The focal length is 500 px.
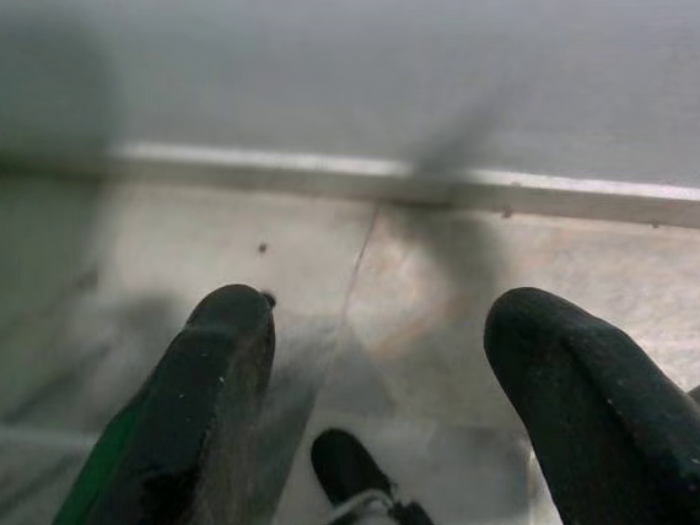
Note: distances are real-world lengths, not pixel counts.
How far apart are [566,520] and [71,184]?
0.912 m

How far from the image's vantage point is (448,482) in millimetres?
616

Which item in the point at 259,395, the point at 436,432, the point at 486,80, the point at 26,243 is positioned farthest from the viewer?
the point at 26,243

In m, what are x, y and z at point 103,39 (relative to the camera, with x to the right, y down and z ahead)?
(-0.231, -0.210, 0.469)

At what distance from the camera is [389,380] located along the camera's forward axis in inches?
25.50

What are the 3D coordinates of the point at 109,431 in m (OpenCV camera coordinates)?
(-0.029, 0.020, 0.060)

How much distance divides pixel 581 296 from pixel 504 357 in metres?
0.626

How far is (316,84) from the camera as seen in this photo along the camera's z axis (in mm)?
485

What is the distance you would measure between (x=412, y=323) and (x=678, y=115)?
1.194 ft

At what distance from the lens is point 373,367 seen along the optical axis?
65.2 cm

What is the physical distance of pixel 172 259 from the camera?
2.399 feet

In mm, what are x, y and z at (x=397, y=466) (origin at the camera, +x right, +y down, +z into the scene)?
(59, 254, 620)

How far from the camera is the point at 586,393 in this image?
0.068m

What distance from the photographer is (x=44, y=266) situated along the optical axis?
81.5 centimetres

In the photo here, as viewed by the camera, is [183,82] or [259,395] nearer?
[259,395]

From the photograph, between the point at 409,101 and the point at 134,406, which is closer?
the point at 134,406

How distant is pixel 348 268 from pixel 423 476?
0.918 feet

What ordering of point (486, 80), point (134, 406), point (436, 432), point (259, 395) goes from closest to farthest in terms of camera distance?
point (134, 406) < point (259, 395) < point (486, 80) < point (436, 432)

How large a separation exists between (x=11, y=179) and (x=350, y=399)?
0.693m

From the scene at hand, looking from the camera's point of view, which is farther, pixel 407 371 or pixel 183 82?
pixel 407 371

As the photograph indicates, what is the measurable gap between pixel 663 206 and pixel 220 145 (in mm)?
561

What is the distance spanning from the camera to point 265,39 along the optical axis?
43.5 cm

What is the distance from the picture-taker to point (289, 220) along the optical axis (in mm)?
699
